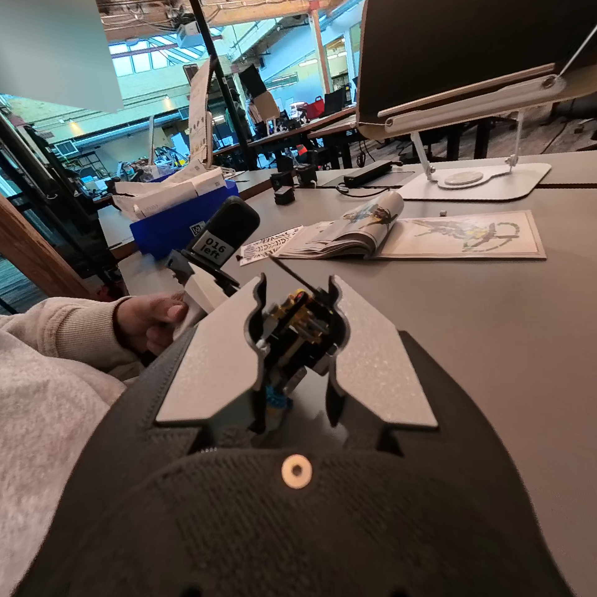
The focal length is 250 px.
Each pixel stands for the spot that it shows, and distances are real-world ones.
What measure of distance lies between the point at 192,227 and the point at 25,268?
1560 mm

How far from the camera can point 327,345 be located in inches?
6.25

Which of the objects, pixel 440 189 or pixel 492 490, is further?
pixel 440 189

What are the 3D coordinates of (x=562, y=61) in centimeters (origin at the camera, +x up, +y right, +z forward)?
(27.4, 30.5, 28.9)

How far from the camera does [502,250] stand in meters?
0.296

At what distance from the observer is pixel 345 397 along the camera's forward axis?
0.070 meters

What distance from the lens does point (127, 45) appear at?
4.921 meters

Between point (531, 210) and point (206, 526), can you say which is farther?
point (531, 210)

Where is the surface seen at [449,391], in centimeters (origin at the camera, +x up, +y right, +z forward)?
(-2.6, 4.2, 7.0)

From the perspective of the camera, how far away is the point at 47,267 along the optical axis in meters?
1.522

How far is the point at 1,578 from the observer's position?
10.4 centimetres

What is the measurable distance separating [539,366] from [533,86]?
1.130 ft

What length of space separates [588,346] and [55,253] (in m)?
2.276

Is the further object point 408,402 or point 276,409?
point 276,409

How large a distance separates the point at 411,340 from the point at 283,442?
0.503 feet

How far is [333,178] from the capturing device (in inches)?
32.00

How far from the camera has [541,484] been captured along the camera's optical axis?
0.137 metres

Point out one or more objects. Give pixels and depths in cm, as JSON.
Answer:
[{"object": "grey table", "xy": [484, 323], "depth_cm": 22.7}]
